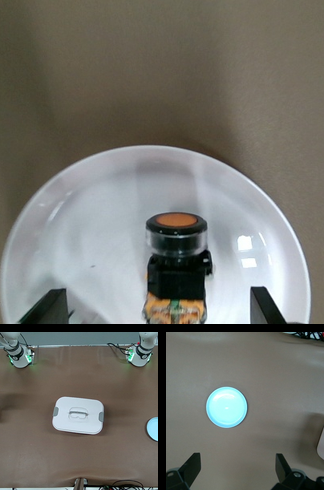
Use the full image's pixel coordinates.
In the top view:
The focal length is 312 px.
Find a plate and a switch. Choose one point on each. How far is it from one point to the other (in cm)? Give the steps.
Plate: at (257, 219), depth ≈ 18.3 cm
Switch: at (176, 263), depth ≈ 16.7 cm
Gap in the image plane ≈ 5.2 cm
Depth gap = 18.3 − 16.7 = 1.6 cm
Total distance = √(gap in the image plane² + depth gap²) = √(5.2² + 1.6²) = 5.4 cm
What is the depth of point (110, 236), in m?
0.191
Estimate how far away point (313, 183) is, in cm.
18.7
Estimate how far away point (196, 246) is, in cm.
16.5
